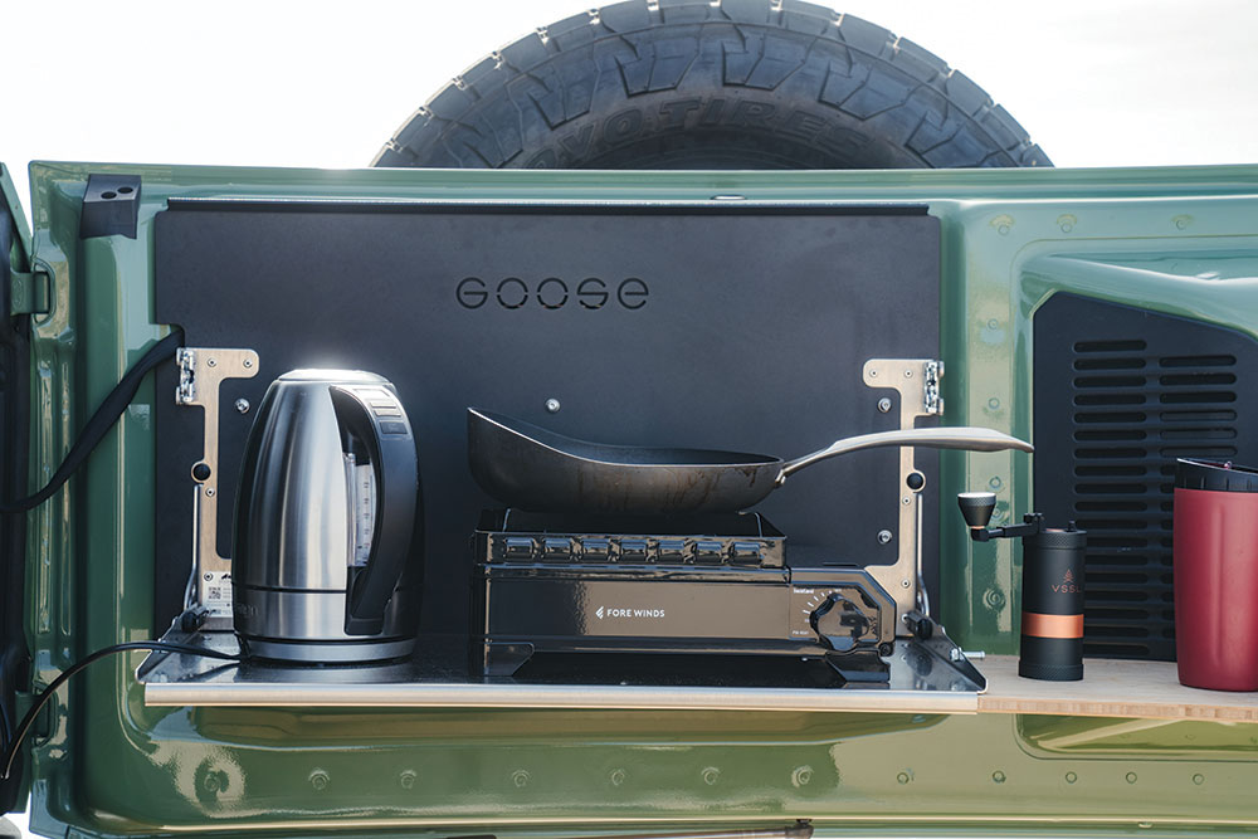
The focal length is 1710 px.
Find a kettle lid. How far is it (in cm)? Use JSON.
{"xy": [333, 376], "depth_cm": 143.6}
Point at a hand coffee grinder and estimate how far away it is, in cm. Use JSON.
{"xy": [1042, 588], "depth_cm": 143.1}
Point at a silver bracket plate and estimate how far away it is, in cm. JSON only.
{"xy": [205, 473], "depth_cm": 153.3}
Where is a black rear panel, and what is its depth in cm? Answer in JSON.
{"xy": [564, 340], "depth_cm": 156.2}
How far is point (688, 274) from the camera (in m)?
1.558
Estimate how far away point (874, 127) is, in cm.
199.5
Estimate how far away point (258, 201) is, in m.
1.540
